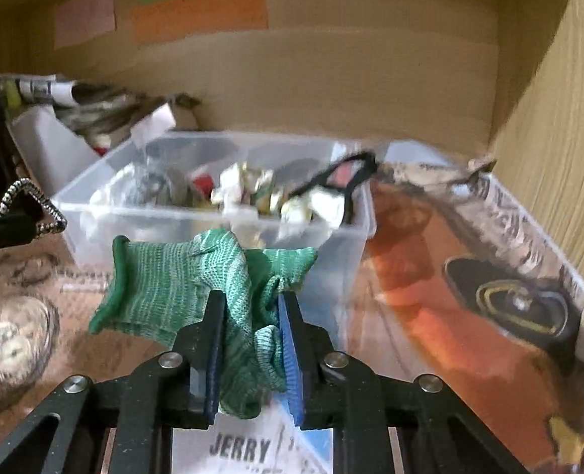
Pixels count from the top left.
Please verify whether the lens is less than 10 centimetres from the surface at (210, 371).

yep

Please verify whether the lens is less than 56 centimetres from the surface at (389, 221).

yep

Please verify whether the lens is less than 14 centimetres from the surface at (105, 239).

nope

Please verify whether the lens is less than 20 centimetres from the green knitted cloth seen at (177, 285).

yep

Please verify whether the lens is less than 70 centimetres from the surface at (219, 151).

yep

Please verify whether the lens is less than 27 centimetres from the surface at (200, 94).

nope

